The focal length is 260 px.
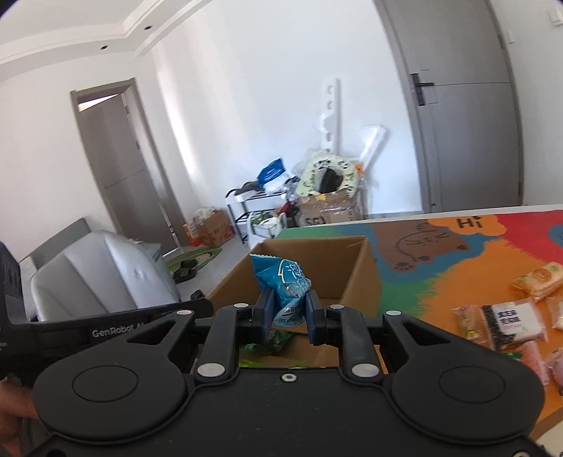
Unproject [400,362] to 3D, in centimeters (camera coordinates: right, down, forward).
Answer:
(3.3, 3.8, 6.6)

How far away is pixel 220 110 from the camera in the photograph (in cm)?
210.5

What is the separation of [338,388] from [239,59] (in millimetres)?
2306

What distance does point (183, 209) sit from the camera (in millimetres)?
2759

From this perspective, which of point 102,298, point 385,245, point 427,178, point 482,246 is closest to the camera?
point 482,246

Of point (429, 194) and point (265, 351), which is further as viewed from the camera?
point (429, 194)

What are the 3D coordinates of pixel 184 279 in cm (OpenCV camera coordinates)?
(-90.7, 40.9, 213.7)

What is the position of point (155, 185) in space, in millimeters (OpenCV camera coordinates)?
(-1458, -513, 2573)

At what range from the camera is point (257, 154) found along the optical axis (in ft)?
7.128

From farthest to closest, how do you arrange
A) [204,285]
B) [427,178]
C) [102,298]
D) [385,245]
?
1. [204,285]
2. [427,178]
3. [102,298]
4. [385,245]

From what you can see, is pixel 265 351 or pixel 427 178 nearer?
pixel 265 351

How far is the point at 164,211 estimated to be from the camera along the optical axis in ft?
8.830

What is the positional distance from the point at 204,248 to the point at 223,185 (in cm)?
68.1

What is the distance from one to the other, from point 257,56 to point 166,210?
1.853 m

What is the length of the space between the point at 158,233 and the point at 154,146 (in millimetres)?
943

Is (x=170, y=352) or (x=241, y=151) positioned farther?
(x=241, y=151)

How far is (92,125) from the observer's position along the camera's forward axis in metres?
1.889

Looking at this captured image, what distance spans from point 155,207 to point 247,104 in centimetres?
150.6

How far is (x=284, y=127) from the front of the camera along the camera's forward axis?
1958mm

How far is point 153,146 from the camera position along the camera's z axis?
7.894ft

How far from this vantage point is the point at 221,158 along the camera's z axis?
235.0 cm

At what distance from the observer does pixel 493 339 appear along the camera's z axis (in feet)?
0.629

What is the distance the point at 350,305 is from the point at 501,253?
0.997 feet
